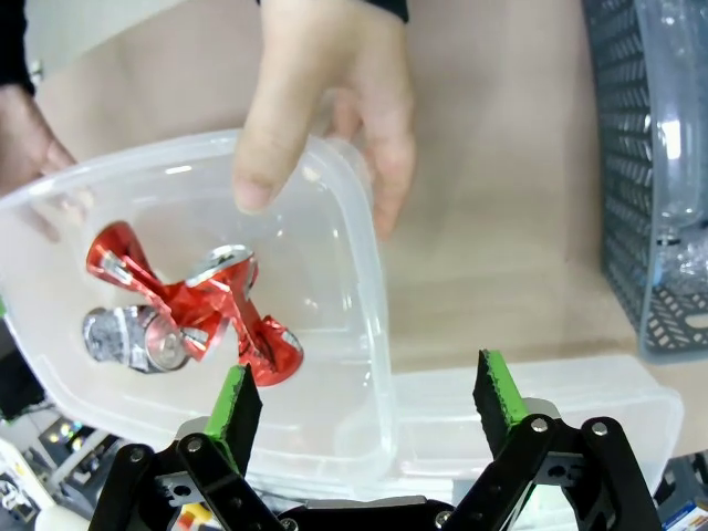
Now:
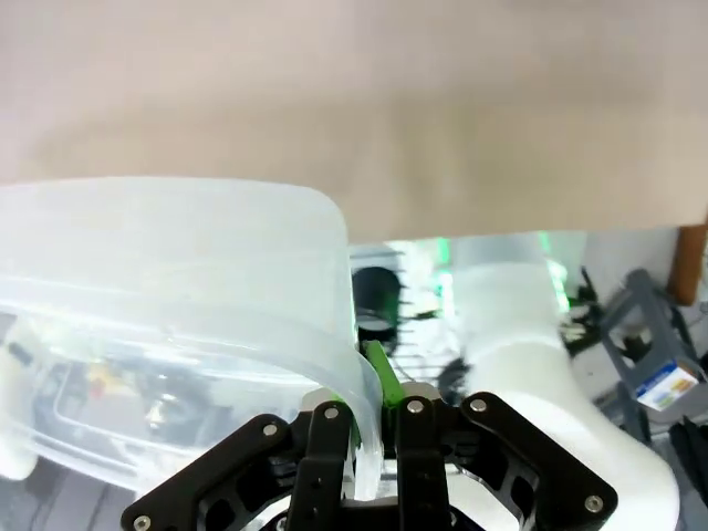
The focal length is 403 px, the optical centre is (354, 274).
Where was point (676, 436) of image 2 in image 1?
out of view
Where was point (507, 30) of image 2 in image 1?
[623, 365]
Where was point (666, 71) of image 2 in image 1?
out of view
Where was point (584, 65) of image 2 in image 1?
[661, 378]
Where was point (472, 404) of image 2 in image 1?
on the gripper
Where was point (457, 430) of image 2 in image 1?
on the gripper
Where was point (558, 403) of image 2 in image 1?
out of view
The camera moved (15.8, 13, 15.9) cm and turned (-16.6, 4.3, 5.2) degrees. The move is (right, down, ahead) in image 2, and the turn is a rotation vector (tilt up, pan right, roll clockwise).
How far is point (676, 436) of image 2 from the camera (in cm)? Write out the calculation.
Same point in image 1: out of view, so can't triangulate
Depth ~ 161.0 cm
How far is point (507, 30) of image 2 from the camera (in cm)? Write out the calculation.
Same point in image 1: (623, 365)
Lens distortion: too large to triangulate
Depth ~ 22.5 cm
